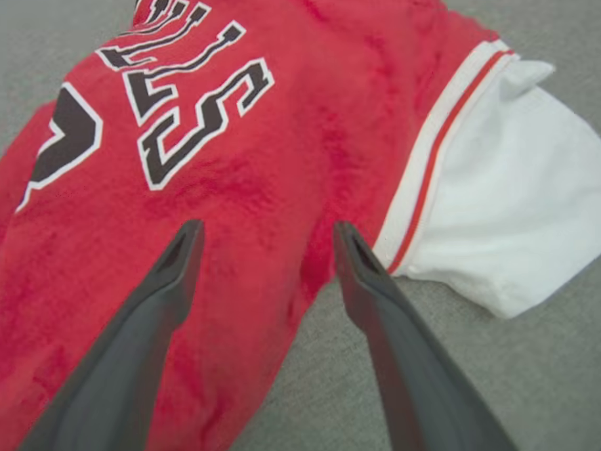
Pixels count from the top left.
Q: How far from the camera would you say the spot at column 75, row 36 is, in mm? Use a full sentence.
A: The spot at column 75, row 36 is at a depth of 191 mm.
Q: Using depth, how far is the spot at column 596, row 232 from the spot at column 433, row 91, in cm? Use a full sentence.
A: Measured in 3D, the distance from the spot at column 596, row 232 to the spot at column 433, row 91 is 10.0 cm.
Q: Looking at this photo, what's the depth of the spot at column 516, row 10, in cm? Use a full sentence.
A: The camera is separated from the spot at column 516, row 10 by 19.8 cm.
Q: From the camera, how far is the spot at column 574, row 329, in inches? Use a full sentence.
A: Along the camera's viewing axis, the spot at column 574, row 329 is 5.9 in out.
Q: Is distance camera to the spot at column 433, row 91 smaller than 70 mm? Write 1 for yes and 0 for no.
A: 0
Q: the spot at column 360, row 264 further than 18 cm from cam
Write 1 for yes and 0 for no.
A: 0
